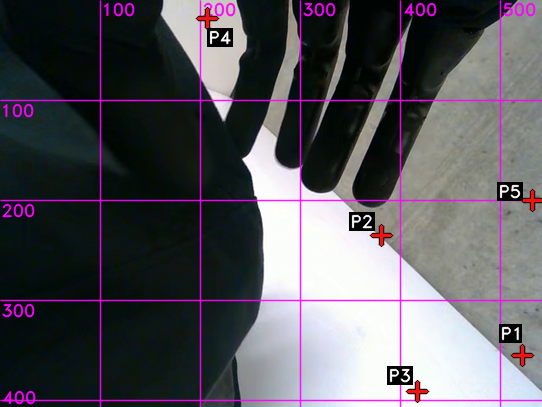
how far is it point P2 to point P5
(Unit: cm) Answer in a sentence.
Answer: The distance of point P2 from point P5 is about 21.8 centimetres.
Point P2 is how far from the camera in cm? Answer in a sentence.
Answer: From the viewpoint of this photo, point P2 is 58.2 centimetres away.
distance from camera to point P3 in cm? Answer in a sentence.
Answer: In camera coordinates, point P3 has a depth of 30.2 centimetres.
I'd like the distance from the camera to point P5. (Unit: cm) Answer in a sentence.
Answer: As far as I can tell, point P5 is 44.0 centimetres from the camera.
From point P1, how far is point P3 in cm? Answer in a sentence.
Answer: The vector from point P1 to point P3 has a length of 24.2 centimetres.
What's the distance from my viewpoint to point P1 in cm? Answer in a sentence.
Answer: The range from the camera to point P1 is 43.6 centimetres.
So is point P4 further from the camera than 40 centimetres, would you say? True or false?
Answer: true
